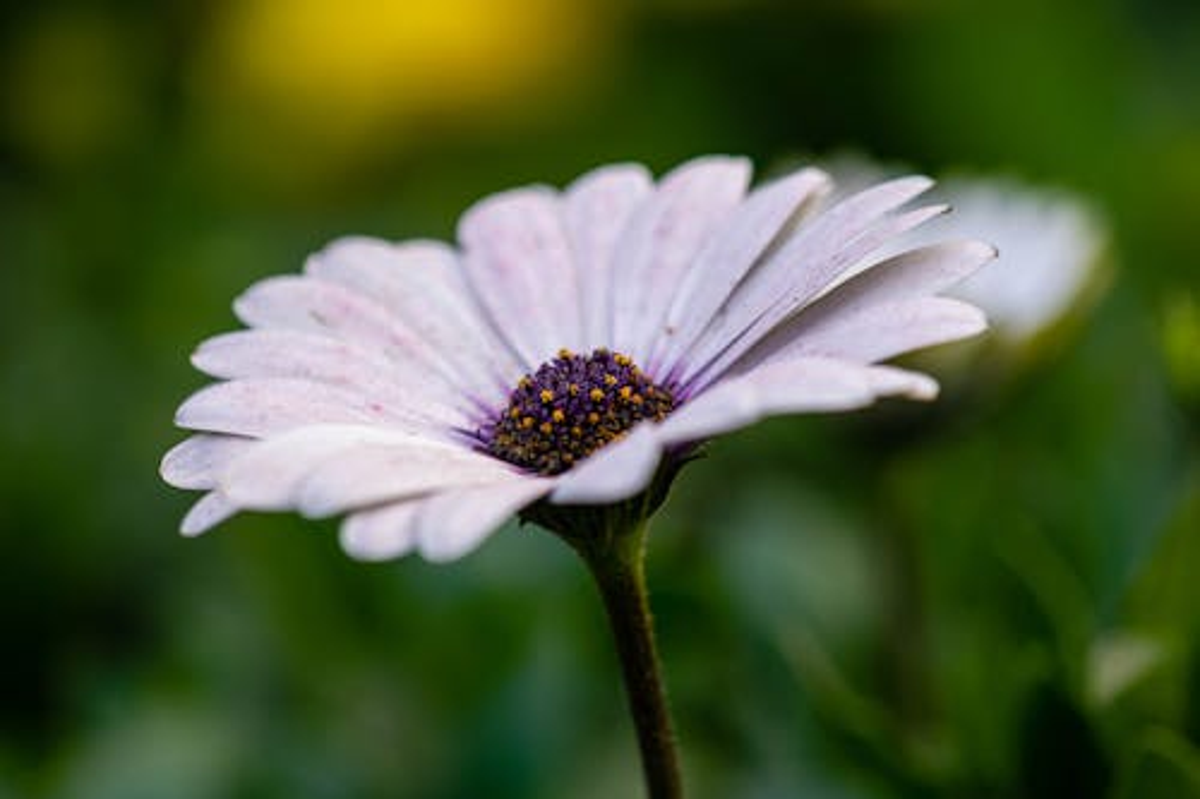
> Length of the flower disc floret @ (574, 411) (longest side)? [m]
0.014 m
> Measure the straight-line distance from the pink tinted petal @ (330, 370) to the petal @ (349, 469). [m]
0.026 m
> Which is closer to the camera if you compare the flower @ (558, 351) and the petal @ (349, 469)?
the petal
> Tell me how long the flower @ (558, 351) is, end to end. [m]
0.063 m
